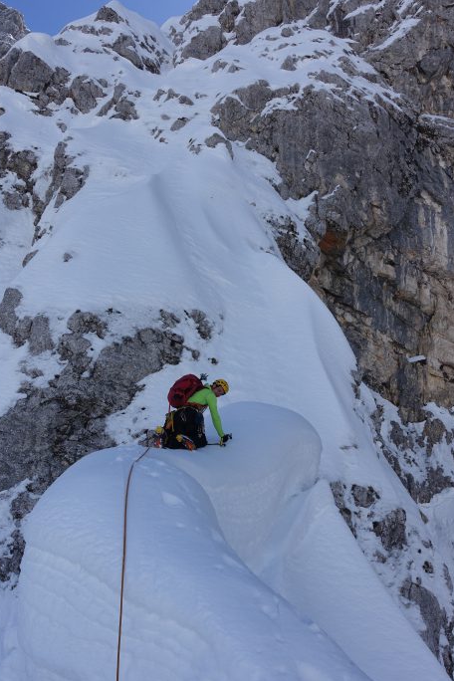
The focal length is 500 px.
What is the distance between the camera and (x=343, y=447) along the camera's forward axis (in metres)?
10.8

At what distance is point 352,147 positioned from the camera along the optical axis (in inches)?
1022

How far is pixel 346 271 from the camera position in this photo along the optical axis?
1013 inches

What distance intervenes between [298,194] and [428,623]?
19.4 metres

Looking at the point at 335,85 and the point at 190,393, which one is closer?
the point at 190,393

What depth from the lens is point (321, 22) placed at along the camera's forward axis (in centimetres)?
3750

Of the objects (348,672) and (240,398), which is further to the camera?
(240,398)

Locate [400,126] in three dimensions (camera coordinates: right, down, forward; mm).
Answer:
(9913, -12176, 29097)

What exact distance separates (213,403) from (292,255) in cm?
1481

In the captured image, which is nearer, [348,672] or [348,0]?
[348,672]

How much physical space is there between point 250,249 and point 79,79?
74.1 feet

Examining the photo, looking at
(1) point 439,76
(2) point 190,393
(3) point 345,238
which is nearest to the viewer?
(2) point 190,393

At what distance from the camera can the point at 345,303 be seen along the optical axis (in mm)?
25527

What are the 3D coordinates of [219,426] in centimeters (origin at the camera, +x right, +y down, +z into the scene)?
(-11, 123, 720)

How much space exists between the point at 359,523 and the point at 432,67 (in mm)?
33054

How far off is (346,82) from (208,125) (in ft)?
28.5

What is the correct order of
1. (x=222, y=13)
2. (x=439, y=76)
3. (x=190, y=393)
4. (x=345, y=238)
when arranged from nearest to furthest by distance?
(x=190, y=393)
(x=345, y=238)
(x=439, y=76)
(x=222, y=13)

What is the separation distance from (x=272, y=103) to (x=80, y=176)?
12577mm

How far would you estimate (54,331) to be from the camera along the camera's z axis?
1151 centimetres

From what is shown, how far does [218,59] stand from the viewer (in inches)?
1280

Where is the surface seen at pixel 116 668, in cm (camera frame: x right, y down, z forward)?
(-75, 224, 340)

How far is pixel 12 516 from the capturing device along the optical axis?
8922 mm

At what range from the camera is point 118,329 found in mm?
11929
